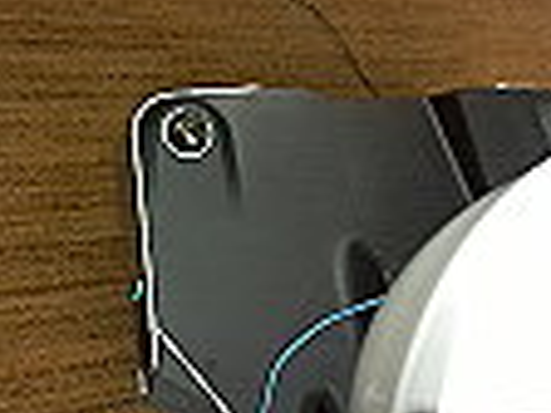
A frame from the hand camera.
Operator: Which one is more in the foreground, the surface at (76, 400) or the surface at (519, 331)?
Robot: The surface at (519, 331).
Operator: What's the distance from my viewpoint to the surface at (61, 164)?
Robot: 62.4 cm.
Operator: dist the surface at (66, 189) to the surface at (519, 331)?
Robot: 59.4 cm.
Operator: In terms of distance from the camera, does the surface at (7, 228) exceed the surface at (263, 95)? Reply YES or NO.
Robot: YES.
Operator: Work out how far the surface at (514, 208) is from the camera's viewpoint.
Robot: 14.1 cm.
Operator: Need depth of the surface at (66, 189) from the camera.
Robot: 61.0 cm.
